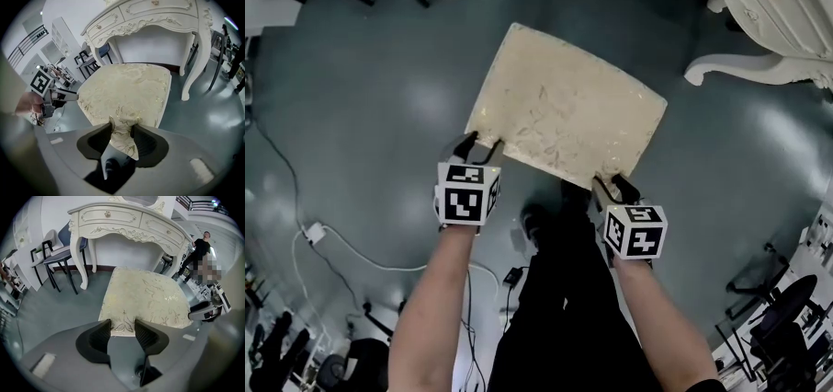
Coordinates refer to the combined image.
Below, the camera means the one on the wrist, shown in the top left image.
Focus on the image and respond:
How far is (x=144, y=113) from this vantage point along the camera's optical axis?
0.373ft

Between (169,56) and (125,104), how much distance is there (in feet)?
2.805

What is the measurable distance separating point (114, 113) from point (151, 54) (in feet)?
2.855

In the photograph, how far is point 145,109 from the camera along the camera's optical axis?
117mm

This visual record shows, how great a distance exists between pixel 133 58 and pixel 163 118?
89.1 centimetres

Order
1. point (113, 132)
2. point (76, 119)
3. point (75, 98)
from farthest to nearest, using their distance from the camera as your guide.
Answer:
point (76, 119)
point (75, 98)
point (113, 132)

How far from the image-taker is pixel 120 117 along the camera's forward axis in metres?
0.114

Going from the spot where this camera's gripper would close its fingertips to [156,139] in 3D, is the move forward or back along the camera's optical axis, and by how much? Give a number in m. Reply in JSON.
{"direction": "back", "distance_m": 0.054}

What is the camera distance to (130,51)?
0.718 m

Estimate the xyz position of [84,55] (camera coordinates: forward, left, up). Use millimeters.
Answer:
(813, 713, 763)

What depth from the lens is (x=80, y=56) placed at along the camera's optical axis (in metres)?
0.761

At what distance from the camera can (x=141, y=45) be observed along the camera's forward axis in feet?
1.880

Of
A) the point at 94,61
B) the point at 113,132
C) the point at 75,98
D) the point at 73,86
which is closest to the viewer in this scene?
the point at 113,132

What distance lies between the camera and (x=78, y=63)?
1075 millimetres

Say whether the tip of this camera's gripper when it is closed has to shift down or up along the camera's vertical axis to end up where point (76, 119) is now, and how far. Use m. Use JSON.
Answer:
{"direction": "down", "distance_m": 0.288}

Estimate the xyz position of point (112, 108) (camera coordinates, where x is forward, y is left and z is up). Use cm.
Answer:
(13.1, 2.4, -2.6)

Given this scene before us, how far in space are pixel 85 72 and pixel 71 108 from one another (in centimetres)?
95.4

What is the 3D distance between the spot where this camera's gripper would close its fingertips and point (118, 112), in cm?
2.5

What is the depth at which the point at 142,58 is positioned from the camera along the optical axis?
73.5cm

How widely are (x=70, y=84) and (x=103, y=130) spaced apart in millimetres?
2446

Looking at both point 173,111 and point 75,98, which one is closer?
point 75,98

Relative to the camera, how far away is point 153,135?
6.1 cm

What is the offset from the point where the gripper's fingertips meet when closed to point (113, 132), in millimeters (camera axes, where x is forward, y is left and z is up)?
(1, 13, -20)

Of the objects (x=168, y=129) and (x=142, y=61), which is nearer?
(x=168, y=129)

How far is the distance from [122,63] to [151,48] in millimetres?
552

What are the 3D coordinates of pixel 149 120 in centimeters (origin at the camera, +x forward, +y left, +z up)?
(10.7, -5.4, -4.8)

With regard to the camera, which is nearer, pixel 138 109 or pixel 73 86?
pixel 138 109
